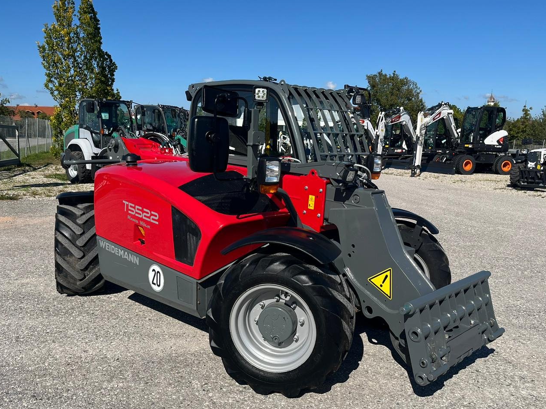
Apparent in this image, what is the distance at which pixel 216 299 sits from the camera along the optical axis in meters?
3.40

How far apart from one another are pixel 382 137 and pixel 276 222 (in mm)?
23981

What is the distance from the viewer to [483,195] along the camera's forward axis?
16.2 meters

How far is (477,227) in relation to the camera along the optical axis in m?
10.2

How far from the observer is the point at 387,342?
4.31 m

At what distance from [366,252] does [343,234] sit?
218 millimetres

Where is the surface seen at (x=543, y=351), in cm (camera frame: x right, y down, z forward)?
(231, 126, 428)

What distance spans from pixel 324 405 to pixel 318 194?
57.8 inches

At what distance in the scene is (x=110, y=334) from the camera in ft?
14.3

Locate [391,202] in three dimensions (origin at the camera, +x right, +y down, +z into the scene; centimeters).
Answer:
(317, -5, 1349)

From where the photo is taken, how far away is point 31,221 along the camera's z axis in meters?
9.45

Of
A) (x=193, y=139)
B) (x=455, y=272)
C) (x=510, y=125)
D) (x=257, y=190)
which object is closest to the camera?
(x=193, y=139)

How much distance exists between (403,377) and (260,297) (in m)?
1.26

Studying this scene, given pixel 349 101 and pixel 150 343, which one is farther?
pixel 349 101

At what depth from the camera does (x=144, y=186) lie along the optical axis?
4.05m

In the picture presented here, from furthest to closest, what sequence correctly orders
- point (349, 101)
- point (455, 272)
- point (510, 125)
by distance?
point (510, 125), point (455, 272), point (349, 101)

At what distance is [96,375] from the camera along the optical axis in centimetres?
363

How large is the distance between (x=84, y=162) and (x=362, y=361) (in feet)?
11.6

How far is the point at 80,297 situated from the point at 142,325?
3.53 feet

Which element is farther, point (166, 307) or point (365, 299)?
point (166, 307)

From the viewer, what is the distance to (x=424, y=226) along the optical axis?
14.7 ft

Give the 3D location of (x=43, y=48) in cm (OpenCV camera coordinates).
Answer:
(-1035, -706, 2254)

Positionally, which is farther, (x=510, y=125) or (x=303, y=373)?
(x=510, y=125)
